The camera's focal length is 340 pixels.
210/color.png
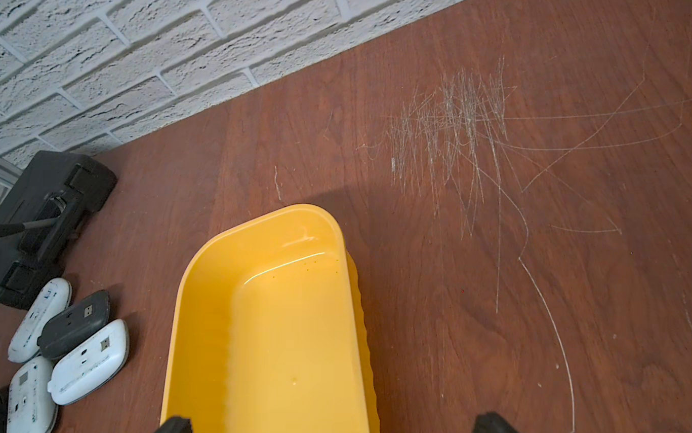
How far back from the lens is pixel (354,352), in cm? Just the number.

22.0

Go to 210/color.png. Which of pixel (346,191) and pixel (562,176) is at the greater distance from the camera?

pixel (346,191)

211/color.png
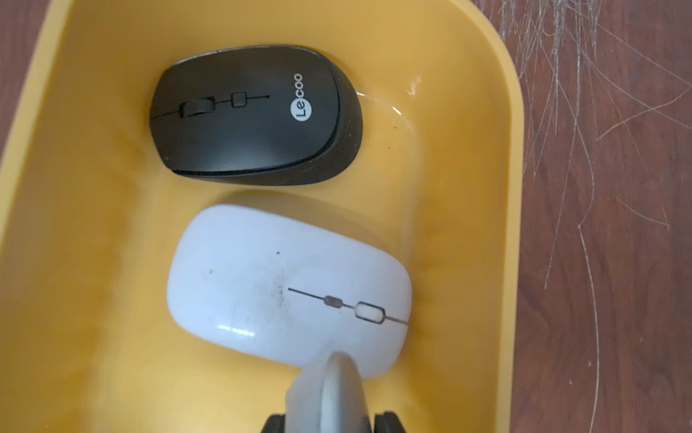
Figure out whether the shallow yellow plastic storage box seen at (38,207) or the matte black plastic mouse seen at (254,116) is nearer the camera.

shallow yellow plastic storage box

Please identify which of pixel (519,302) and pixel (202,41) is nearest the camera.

pixel (202,41)

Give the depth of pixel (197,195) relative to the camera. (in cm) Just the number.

16.4

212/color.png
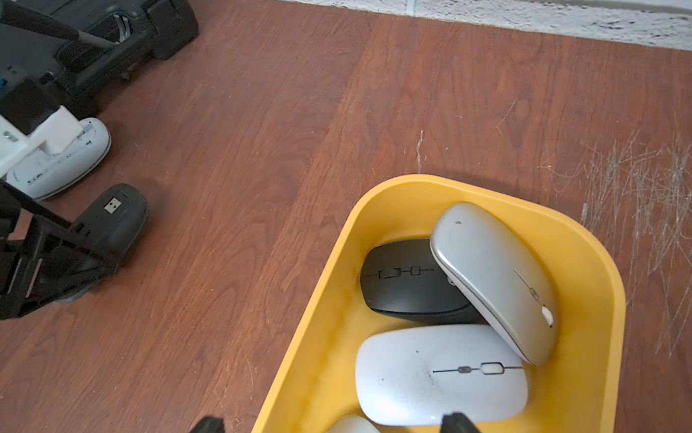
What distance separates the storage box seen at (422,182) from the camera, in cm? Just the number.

24.2

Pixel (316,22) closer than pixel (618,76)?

no

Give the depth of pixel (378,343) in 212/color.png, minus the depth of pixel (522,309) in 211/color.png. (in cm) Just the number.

4.0

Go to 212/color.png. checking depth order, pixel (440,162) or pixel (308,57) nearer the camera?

pixel (440,162)

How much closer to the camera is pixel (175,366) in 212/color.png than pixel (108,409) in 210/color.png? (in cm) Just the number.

9.1

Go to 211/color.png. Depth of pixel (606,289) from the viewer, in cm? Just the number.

21.1

